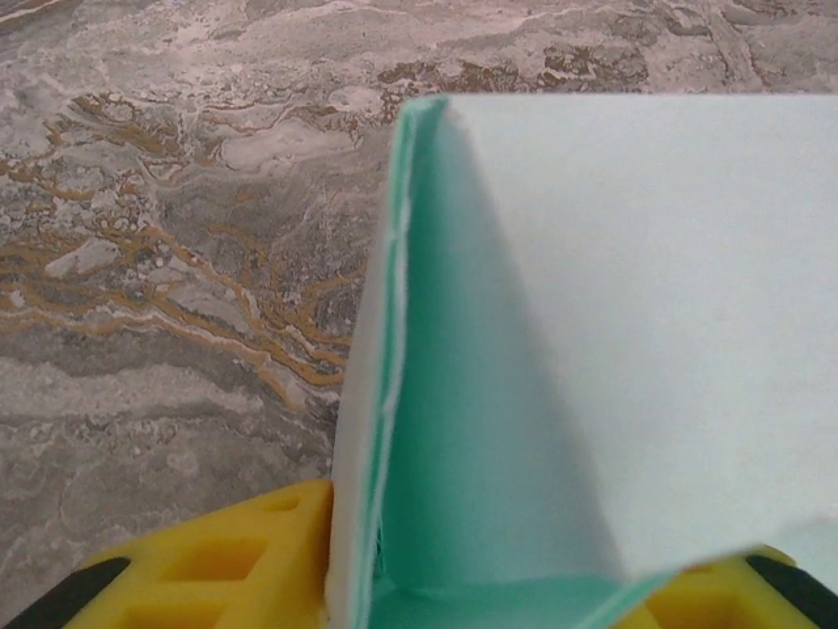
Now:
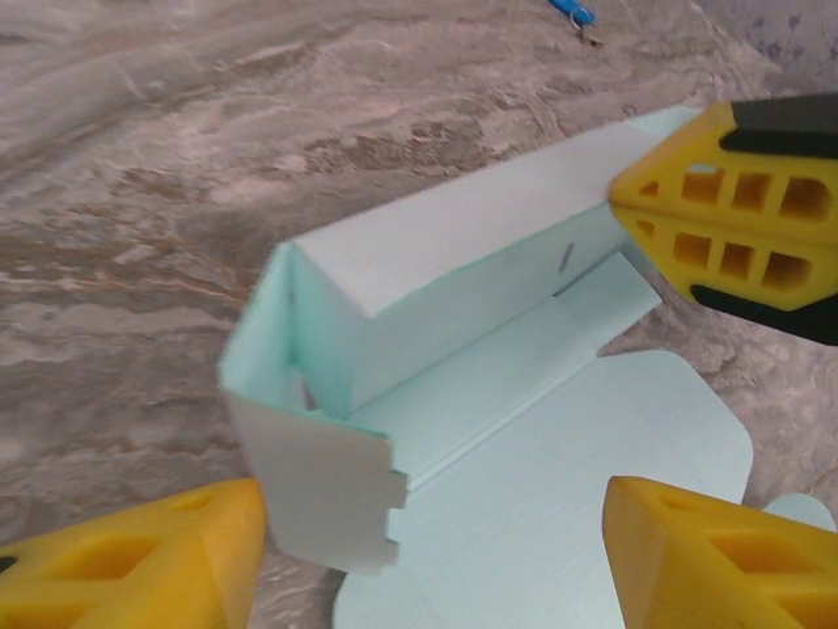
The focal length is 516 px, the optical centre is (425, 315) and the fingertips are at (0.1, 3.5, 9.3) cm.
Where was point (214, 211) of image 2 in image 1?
[226, 181]
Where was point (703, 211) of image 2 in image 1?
out of view
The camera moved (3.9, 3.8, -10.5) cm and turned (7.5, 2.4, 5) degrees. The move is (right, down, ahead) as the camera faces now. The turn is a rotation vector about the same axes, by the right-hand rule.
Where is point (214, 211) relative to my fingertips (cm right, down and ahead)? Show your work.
In image 1: (226, 181)
Lens distortion: small
Without the rotation = (226, 181) rotated by (-7.5, -2.4, -5) degrees = (198, 268)
Shift in y = 268 - 211 = 57 px
Pixels from centre = 268 - 315 = -47 px
Depth = (focal length * move down - pixels from centre * move ahead) / shift = (516 * 3.8 - (-47) * (-10.5)) / 57 = (1960.8 - 493.5) / 57 = 1467.3 / 57 = 25.7 cm
Right of the camera = (x - centre x) * depth / focal length = (214 - 425) * 25.7 / 516 = -10.5 cm
Down from the camera = (y - centre y) * depth / focal length = (211 - 315) * 25.7 / 516 = -5.2 cm
Offset = (right, down, depth) - fingertips = (-10.5, -5.2, 25.7) - (0.1, 3.5, 9.3) = (-10.6, -8.7, 16.4) cm
Would the fingertips close on that exact spot? no
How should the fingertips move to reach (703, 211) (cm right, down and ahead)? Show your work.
In image 1: out of view, so can't triangulate
Depth by eye ≈ 14.0 cm
Right of the camera = (x - centre x) * depth / focal length = (703 - 425) * 14.0 / 516 = 7.5 cm
Down from the camera = (y - centre y) * depth / focal length = (211 - 315) * 14.0 / 516 = -2.8 cm
Offset = (right, down, depth) - fingertips = (7.5, -2.8, 14.0) - (0.1, 3.5, 9.3) = (7.4, -6.3, 4.7) cm
Would the fingertips close on that exact spot? no
